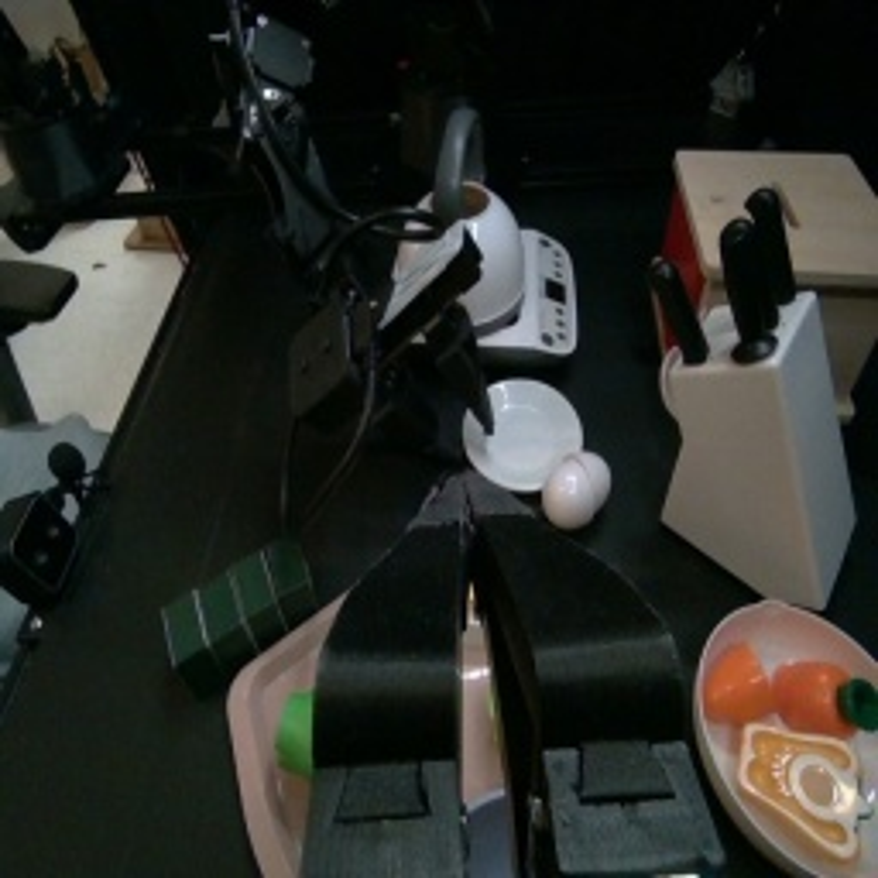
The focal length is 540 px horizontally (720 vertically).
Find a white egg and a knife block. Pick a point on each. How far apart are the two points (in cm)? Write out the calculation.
White egg: at (574, 492), depth ~ 37.7 cm
Knife block: at (759, 481), depth ~ 32.2 cm
Gap in the image plane ~ 9.8 cm
Depth gap = 37.7 - 32.2 = 5.5 cm
Total distance = sqrt(gap in the image plane**2 + depth gap**2) = sqrt(9.8**2 + 5.5**2) = 11.2 cm
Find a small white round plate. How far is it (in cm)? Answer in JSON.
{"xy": [536, 426], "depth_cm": 44.8}
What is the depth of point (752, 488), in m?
0.327
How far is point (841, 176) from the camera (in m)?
0.443
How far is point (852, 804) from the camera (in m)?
0.268
